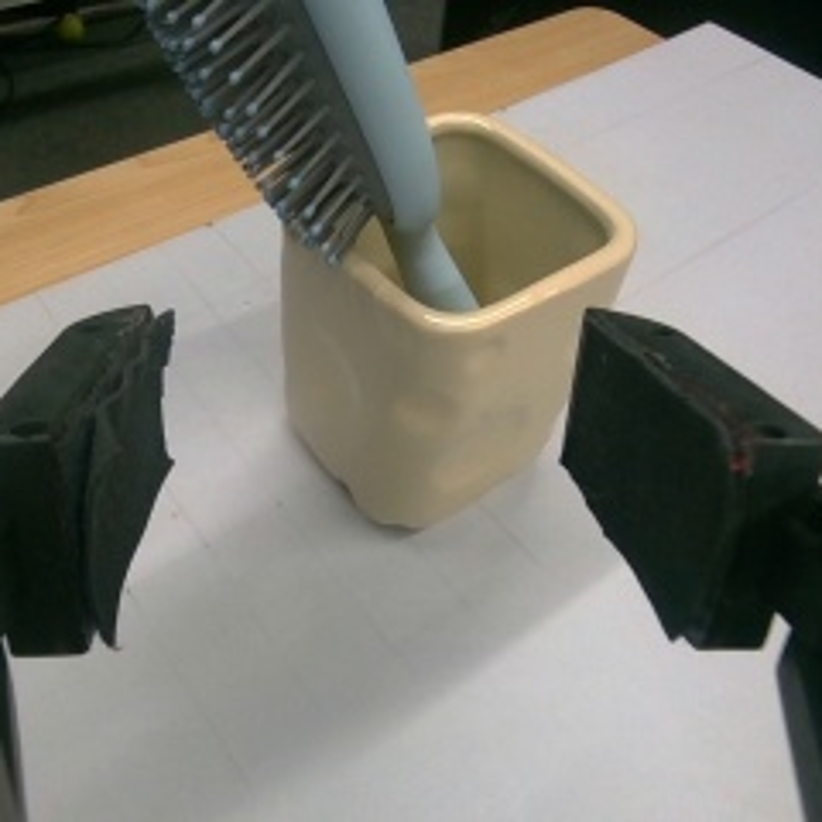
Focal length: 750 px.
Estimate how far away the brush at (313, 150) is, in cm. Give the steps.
Actual size ~ 3.9 cm
Edges: (254, 183), (416, 94)
Apparent size = sqrt((416 - 254)**2 + (183 - 94)**2) = 185 px
Depth = focal length * actual size / apparent size = 750 * 3.9 / 185 = 15.8 cm
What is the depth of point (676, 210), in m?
0.389
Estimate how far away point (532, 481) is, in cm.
28.1
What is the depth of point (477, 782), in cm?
21.6
